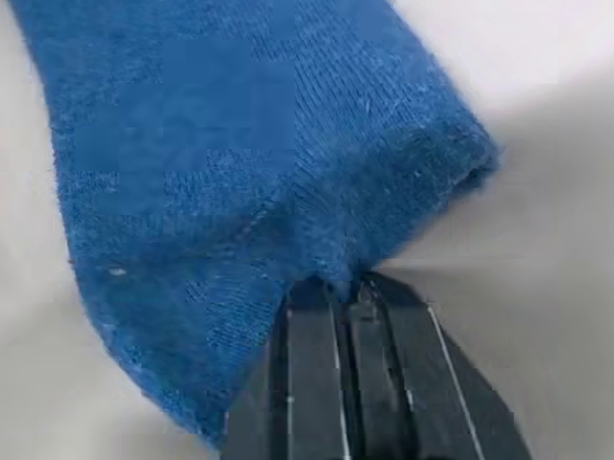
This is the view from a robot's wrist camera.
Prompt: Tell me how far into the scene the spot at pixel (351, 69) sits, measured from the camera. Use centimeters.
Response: 10.4 centimeters

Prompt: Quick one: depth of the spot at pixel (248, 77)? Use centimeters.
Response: 10.9 centimeters

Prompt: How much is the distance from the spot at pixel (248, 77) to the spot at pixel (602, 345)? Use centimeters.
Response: 8.1 centimeters

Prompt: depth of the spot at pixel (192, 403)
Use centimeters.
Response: 8.7 centimeters

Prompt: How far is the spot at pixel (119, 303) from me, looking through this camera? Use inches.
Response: 3.7 inches

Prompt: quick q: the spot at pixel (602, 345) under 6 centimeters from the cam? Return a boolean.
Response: False

